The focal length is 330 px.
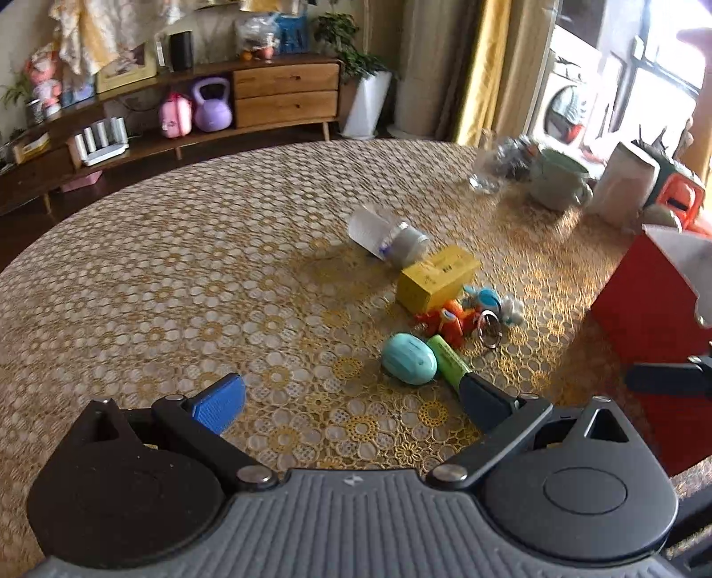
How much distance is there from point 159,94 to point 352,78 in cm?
99.6

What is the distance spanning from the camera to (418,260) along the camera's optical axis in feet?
0.927

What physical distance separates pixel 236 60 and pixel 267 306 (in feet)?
5.407

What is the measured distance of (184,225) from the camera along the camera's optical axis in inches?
12.81

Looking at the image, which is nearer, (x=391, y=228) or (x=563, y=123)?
(x=391, y=228)

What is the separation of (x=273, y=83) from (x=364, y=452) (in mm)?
1561

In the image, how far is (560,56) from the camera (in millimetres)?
1226

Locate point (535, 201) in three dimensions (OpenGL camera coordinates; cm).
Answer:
(27.3, 14.3, -43.3)

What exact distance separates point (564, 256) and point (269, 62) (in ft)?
4.971

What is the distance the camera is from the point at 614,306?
25.2cm

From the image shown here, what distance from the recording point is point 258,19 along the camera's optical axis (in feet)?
3.654

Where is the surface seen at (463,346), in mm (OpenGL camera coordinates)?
(85, -39, -246)

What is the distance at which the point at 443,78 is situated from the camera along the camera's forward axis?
1429 mm

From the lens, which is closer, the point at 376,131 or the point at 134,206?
the point at 134,206

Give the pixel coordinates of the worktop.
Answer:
[178, 275]

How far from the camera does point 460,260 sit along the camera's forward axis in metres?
0.268

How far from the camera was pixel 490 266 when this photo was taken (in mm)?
317

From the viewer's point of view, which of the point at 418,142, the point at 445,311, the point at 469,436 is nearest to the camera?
the point at 469,436
